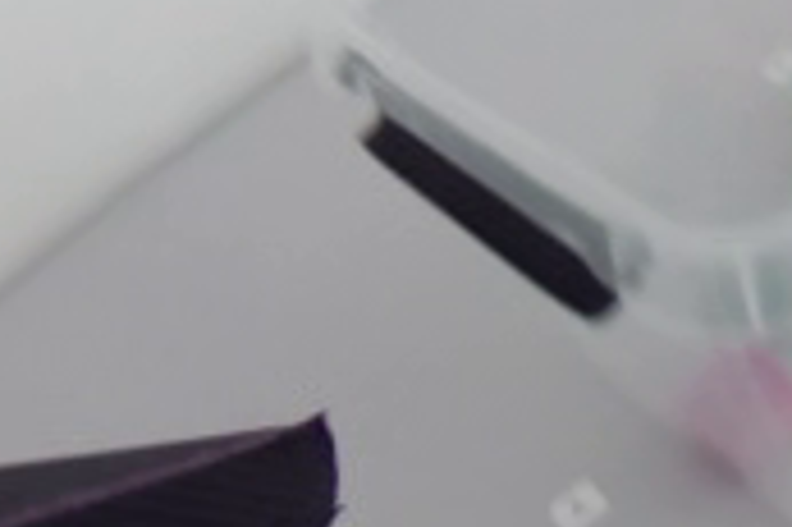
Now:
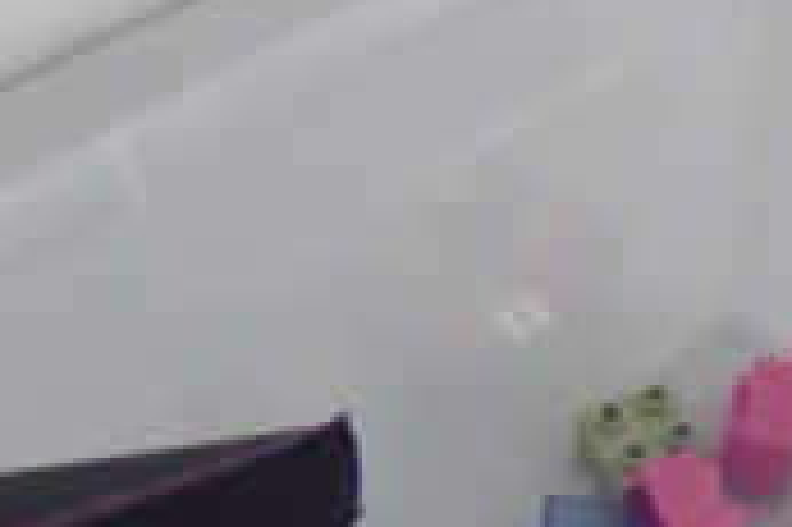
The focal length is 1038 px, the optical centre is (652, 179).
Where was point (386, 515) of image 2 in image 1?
[694, 181]
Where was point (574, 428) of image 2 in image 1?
out of view
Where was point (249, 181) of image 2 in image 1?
out of view
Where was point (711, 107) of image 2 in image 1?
out of view
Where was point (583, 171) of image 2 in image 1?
out of view
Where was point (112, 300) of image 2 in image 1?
out of view
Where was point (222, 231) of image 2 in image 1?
out of view
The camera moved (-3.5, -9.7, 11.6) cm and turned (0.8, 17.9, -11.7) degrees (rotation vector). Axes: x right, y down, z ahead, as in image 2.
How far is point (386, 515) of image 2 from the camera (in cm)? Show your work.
In image 1: (694, 181)
Lens distortion: too large to triangulate
Estimated depth ≈ 27.2 cm
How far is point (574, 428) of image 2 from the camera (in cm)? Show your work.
In image 1: out of view, so can't triangulate
Estimated depth ≈ 32.6 cm
